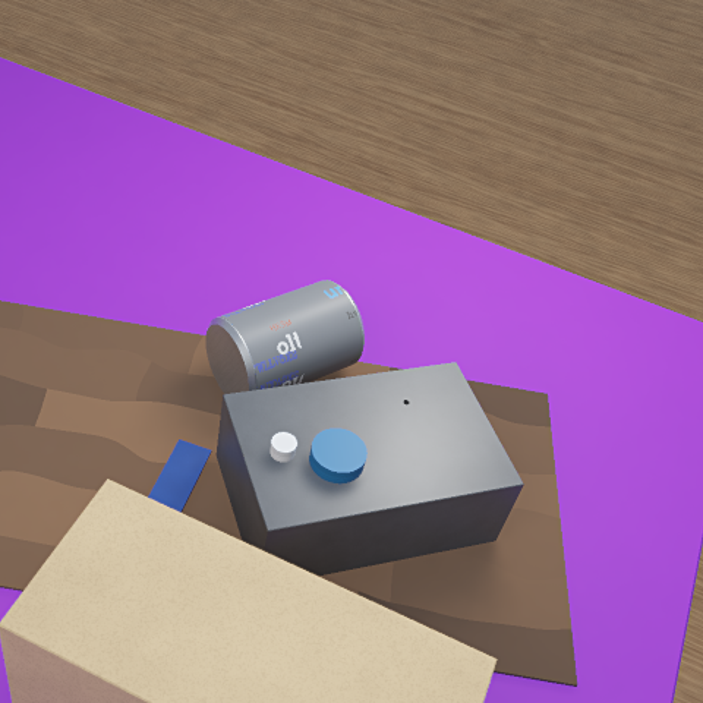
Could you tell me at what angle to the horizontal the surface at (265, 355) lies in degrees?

44 degrees

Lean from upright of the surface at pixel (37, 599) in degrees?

90 degrees

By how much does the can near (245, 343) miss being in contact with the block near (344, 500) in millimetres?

23 millimeters

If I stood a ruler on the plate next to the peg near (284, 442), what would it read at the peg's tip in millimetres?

11 millimeters

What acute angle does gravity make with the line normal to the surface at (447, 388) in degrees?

0 degrees

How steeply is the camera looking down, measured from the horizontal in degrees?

45 degrees

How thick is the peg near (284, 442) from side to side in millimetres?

17 millimeters

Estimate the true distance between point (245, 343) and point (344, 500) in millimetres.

152 millimeters

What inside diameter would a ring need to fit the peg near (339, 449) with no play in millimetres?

38 millimeters

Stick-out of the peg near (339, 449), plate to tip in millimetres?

12 millimeters

